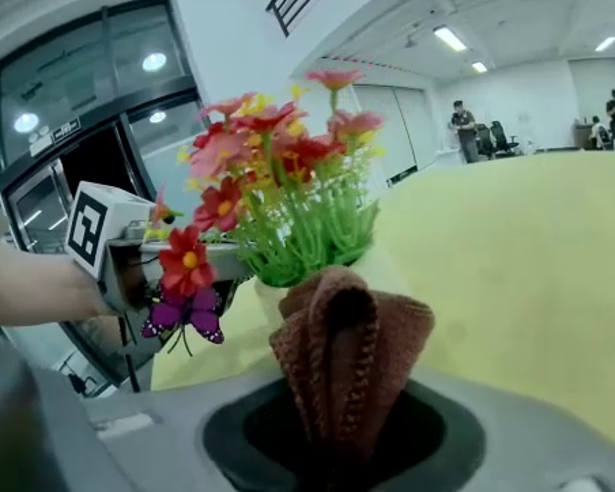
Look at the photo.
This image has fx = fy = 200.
> Which sits closer to the camera, pixel [391, 109] or pixel [214, 87], in this frame?
pixel [214, 87]
> Which sits closer to the camera, pixel [399, 90] or pixel [368, 102], in this frame?
pixel [368, 102]
> Which sits closer to the camera, pixel [417, 84] or pixel [376, 177], in this frame?
pixel [376, 177]
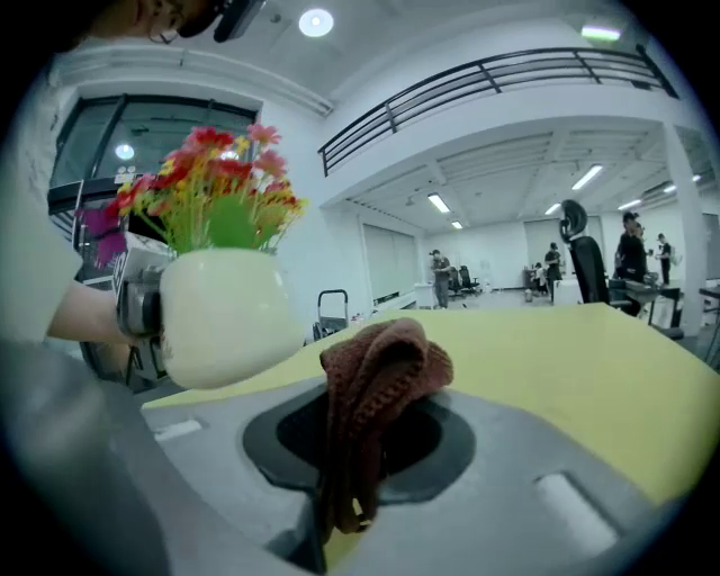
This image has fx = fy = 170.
> Which sits closer to the camera, pixel [438, 270] or pixel [315, 231], in this frame?
pixel [315, 231]
> Which sits closer to the camera, pixel [313, 155] or pixel [493, 161], in this frame?
pixel [493, 161]
